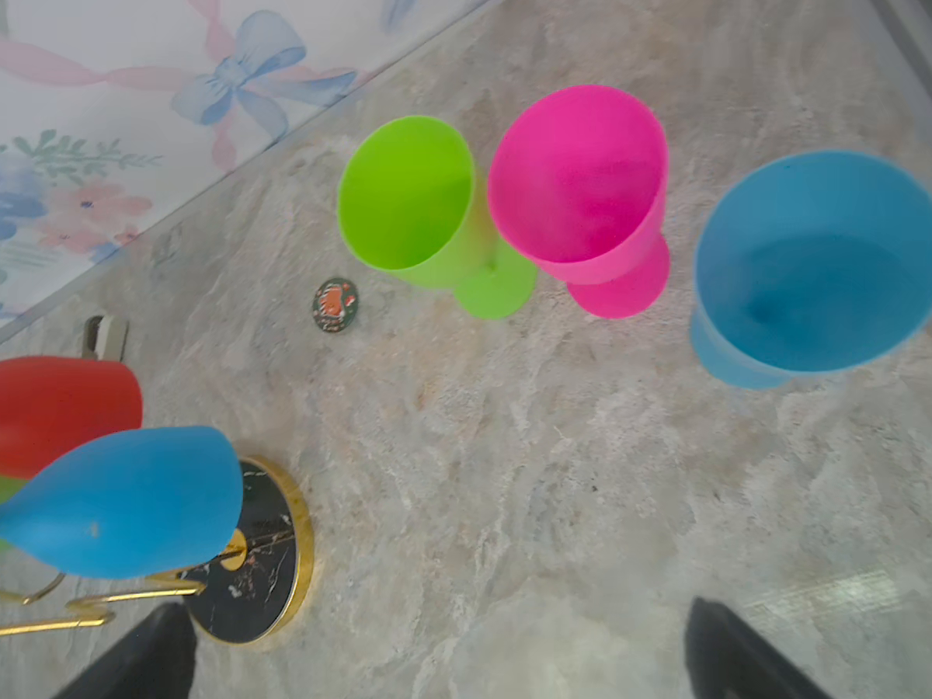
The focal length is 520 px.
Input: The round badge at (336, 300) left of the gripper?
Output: Yes.
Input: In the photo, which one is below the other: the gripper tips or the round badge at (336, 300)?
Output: The gripper tips appear below the round badge at (336, 300) in the photo.
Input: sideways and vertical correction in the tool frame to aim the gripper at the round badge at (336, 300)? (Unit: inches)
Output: Go 3.6 in to the left and 4.1 in down.
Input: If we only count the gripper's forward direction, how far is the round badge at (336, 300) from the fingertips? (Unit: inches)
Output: Close to 15.3 in.
